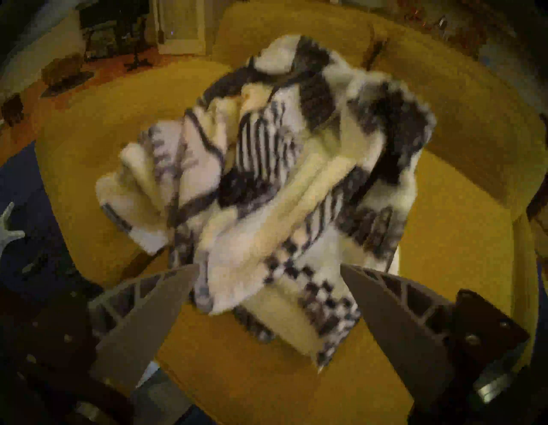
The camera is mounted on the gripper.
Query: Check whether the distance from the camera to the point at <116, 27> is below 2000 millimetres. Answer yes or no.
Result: No.
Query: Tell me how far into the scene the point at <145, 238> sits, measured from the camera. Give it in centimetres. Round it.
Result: 26 centimetres.
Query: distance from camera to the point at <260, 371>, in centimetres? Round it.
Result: 21 centimetres.
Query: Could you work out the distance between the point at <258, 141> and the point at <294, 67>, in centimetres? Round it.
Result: 15 centimetres.
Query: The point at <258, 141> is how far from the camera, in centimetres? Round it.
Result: 21 centimetres.
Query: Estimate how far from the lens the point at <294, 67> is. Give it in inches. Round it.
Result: 11 inches.
